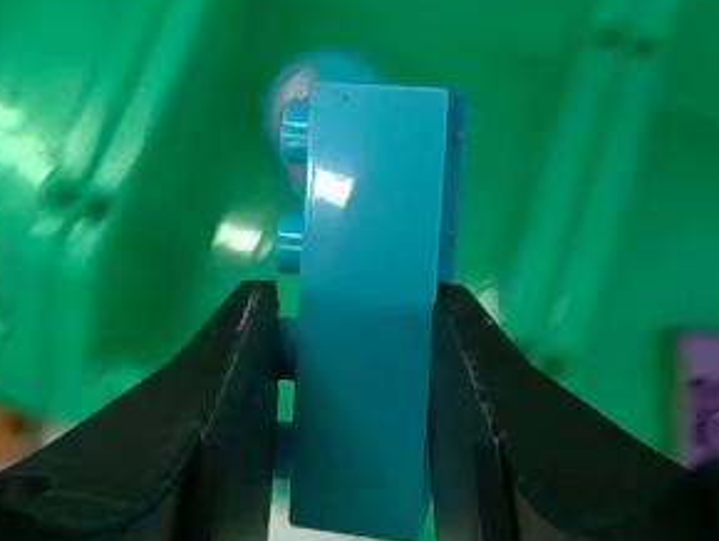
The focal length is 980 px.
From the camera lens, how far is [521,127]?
326 mm

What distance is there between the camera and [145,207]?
26.8 centimetres

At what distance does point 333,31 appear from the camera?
332 mm

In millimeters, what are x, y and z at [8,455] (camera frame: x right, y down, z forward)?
(-100, 52, 285)

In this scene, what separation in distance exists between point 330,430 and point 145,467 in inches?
2.27

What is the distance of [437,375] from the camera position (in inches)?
4.60

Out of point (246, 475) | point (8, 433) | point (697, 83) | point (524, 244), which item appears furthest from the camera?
point (697, 83)

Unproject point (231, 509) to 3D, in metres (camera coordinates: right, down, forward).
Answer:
(-0.012, 0.022, 0.093)

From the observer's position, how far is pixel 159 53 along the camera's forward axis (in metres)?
0.25

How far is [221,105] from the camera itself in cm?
31.5

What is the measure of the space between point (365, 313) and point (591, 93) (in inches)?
5.65

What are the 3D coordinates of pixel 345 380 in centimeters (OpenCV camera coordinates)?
(-0.2, 1.5, 13.6)

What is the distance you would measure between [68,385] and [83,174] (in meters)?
0.06

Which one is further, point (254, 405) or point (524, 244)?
point (524, 244)

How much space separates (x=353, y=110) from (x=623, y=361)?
0.701 ft

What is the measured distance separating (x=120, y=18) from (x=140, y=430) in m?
0.19

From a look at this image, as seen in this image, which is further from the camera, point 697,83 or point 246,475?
point 697,83

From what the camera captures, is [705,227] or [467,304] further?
[705,227]

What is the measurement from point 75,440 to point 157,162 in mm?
184

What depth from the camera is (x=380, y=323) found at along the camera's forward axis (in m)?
0.14

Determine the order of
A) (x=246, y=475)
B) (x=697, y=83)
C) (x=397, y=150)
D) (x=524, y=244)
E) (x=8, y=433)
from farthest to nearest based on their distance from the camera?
(x=697, y=83) > (x=8, y=433) > (x=524, y=244) > (x=397, y=150) > (x=246, y=475)

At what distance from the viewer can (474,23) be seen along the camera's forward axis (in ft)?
1.02

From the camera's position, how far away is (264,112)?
0.33 metres
